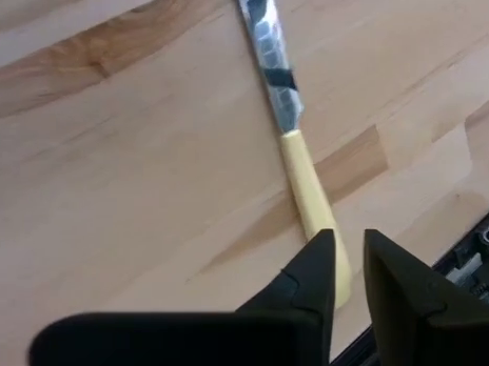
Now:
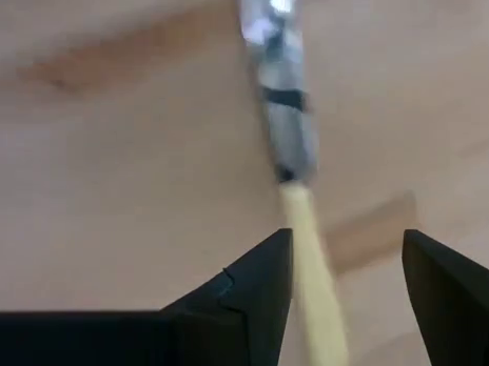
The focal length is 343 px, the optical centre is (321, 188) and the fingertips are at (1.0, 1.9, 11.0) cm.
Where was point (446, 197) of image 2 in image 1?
[400, 126]
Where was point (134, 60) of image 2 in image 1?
[153, 34]
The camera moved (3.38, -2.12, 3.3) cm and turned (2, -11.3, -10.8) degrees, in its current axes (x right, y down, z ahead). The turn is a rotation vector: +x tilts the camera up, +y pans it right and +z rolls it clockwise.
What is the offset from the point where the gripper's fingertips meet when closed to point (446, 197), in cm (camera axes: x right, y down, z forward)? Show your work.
In image 1: (400, 126)
Lens distortion: small
Without the rotation = (400, 126) rotated by (-2, 11.3, 10.8) degrees = (485, 158)
Shift in x = 485 − 446 = 39 px
Pixels from centre = 485 − 321 = 164 px
Depth = (focal length × move right − pixels from centre × move ahead) ÷ shift = (343 × 3.38 − 164 × 3.3) ÷ 39 = (1159.34 − 541.2) ÷ 39 = 618.14 ÷ 39 = 15.8 cm
Right of the camera = (x − centre x) × depth ÷ focal length = (446 − 321) × 15.8 ÷ 343 = 5.8 cm
Down from the camera = (y − centre y) × depth ÷ focal length = (197 − 188) × 15.8 ÷ 343 = 0.4 cm
From the fingertips = (right, down, depth) − fingertips = (5.8, 0.4, 15.8) − (1.0, 1.9, 11.0) = (4.8, -1.5, 4.8) cm
Is that point where the fingertips would close? no
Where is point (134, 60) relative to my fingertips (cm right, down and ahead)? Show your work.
In image 1: (153, 34)
Lens distortion: small
Without the rotation = (153, 34) rotated by (-2, 11.3, 10.8) degrees = (259, 37)
Shift in x = 259 − 134 = 125 px
Pixels from centre = 259 − 321 = -62 px
Depth = (focal length × move right − pixels from centre × move ahead) ÷ shift = (343 × 3.38 − (-62) × 3.3) ÷ 125 = (1159.34 − (-204.6)) ÷ 125 = 1363.94 ÷ 125 = 10.9 cm
Right of the camera = (x − centre x) × depth ÷ focal length = (134 − 321) × 10.9 ÷ 343 = -5.9 cm
Down from the camera = (y − centre y) × depth ÷ focal length = (60 − 188) × 10.9 ÷ 343 = -4.1 cm
From the fingertips = (right, down, depth) − fingertips = (-5.9, -4.1, 10.9) − (1.0, 1.9, 11.0) = (-6.9, -6.0, -0.1) cm
Is that point where the fingertips would close? no
